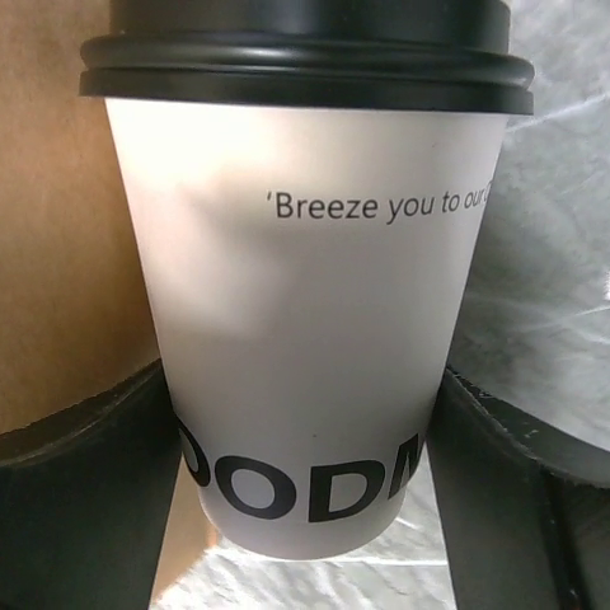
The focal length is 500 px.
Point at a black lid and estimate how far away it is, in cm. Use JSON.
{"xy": [325, 54], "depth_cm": 6.5}
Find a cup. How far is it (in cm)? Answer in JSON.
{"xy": [309, 142], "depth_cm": 7.0}
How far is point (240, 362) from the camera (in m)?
0.091
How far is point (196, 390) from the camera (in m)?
0.102
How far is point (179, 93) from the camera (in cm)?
6.9
